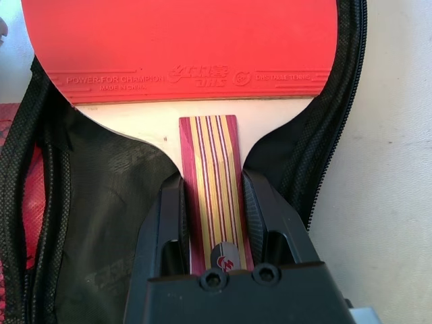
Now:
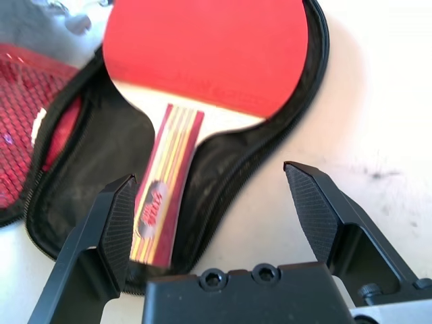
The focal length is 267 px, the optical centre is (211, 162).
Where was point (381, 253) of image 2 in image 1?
on the gripper
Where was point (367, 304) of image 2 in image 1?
on the gripper
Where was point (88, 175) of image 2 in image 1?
[95, 252]
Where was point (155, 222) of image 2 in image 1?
hidden
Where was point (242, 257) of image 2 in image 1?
hidden
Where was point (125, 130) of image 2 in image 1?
[122, 172]
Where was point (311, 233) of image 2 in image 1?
on the gripper
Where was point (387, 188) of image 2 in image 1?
out of view
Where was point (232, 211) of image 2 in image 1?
hidden
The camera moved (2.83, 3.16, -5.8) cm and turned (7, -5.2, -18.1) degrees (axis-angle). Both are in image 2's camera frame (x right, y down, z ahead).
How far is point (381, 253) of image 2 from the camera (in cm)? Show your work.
Match in image 1: it moves with the camera, so can't triangulate
Depth by eye ~ 6.8 cm
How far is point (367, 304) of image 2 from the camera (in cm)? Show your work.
Match in image 1: it moves with the camera, so can't triangulate
Depth by eye ~ 6.0 cm
